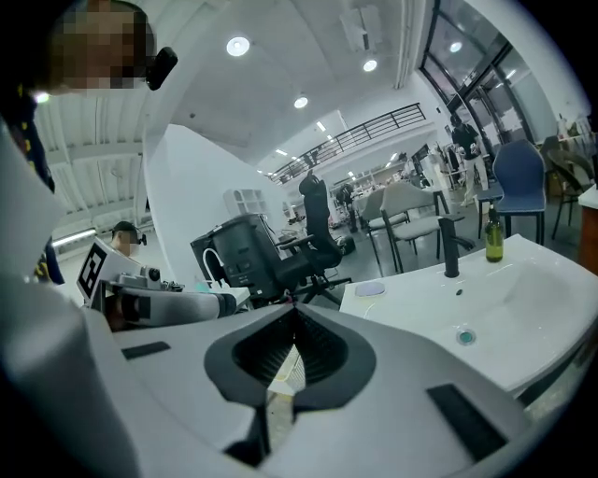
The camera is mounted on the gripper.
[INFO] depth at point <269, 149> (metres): 5.24
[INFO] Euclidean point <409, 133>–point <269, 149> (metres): 5.40
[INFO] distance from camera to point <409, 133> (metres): 3.54
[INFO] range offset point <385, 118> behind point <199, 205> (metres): 1.79
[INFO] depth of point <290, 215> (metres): 4.61
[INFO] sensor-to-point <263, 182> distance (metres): 4.24
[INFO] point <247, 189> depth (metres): 3.07
